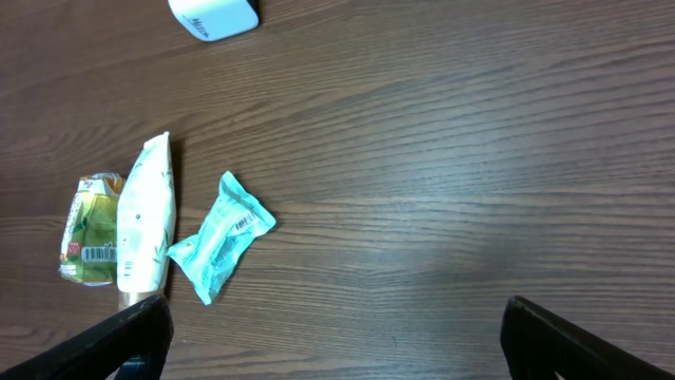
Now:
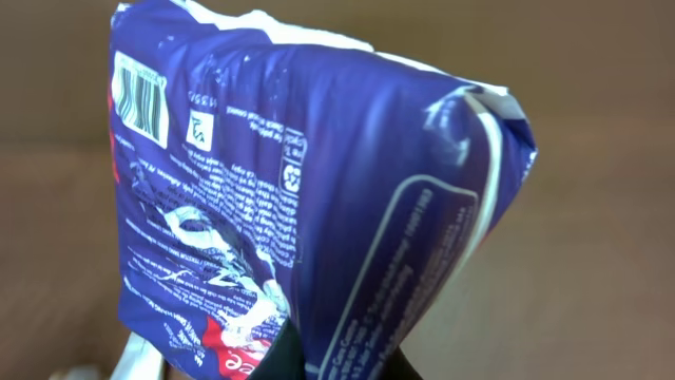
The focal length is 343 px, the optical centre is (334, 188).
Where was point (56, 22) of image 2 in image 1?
out of view
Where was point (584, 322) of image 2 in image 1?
[650, 63]
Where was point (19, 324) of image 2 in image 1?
[63, 134]
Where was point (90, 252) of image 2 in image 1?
[102, 65]
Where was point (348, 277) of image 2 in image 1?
moved
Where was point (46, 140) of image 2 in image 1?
out of view
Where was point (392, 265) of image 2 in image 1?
moved
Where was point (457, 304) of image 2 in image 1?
[476, 63]
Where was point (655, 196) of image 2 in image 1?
out of view
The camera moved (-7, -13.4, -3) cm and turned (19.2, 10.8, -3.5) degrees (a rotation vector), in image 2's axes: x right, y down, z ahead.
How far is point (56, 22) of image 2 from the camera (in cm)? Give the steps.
Same point in image 1: out of view, so can't triangulate
Depth by eye ≈ 34.7 cm
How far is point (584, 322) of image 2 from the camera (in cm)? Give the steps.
Same point in image 1: (650, 63)
Lens distortion: small
Corrected for the turn = (650, 63) rotated by (-19.2, -10.8, 3.5) degrees = (538, 205)
Disparity in y = 205 - 322 = -117 px
Pixels from centre = 205 - 188 = 17 px
Depth = (focal length · move down - pixels from centre · move ahead) / disparity = (343 · (-13.4) - 17 · (-3)) / (-117) = (-4596.2 - (-51)) / (-117) = -4545.2 / (-117) = 38.8 cm
